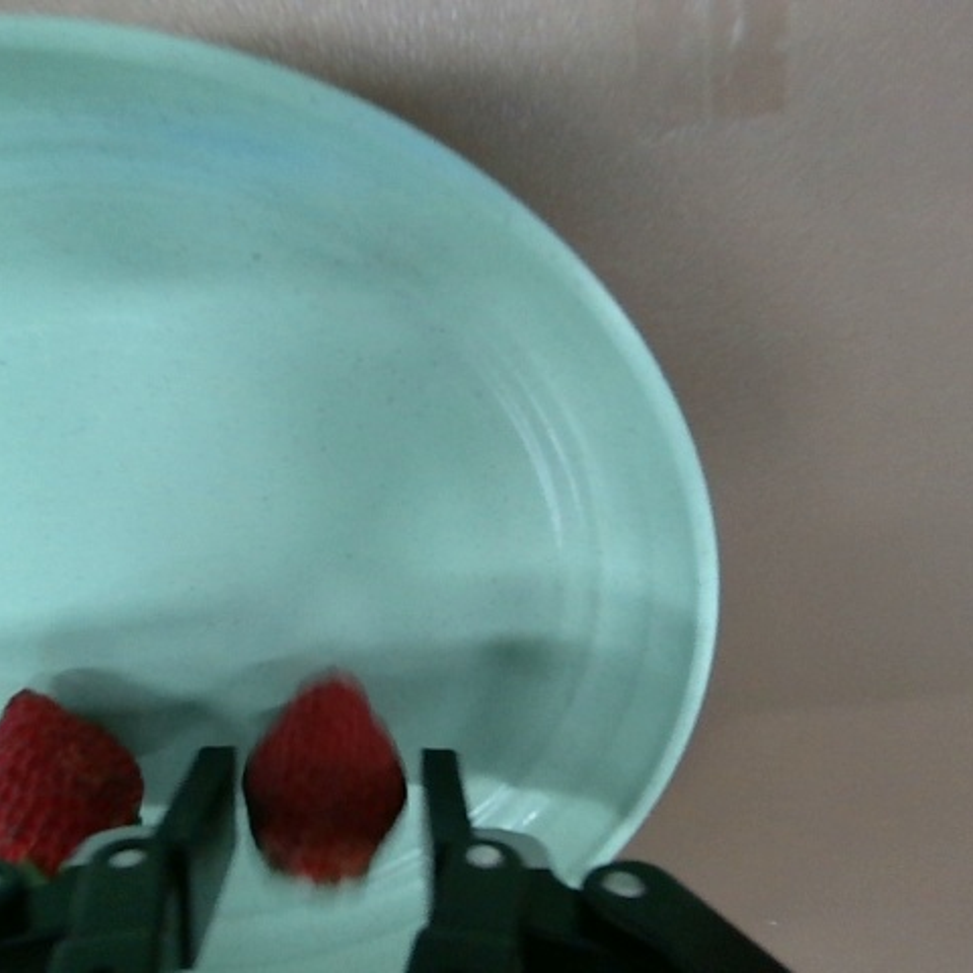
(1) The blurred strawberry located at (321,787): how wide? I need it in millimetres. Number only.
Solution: 29
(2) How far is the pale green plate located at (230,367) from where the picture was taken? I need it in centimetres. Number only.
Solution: 12.9
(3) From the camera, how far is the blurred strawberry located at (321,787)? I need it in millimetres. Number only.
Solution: 138
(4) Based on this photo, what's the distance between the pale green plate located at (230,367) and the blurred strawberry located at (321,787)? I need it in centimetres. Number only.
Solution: 7.4
